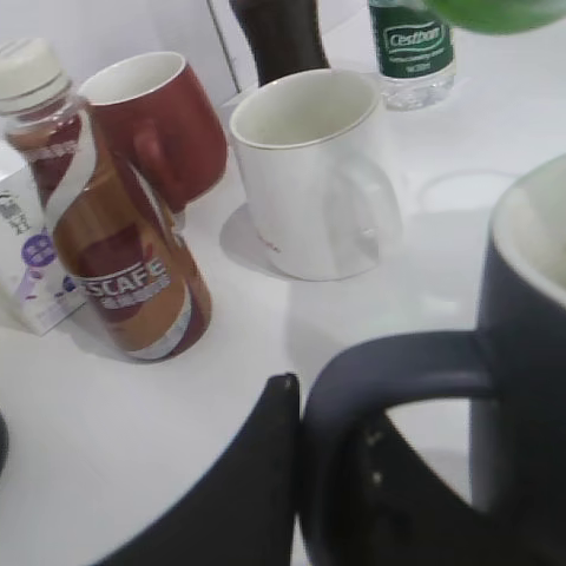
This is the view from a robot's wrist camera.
The white mug appears at a camera distance of 27.6 cm.
The span of the white mug along its longest direction is 11.8 cm.
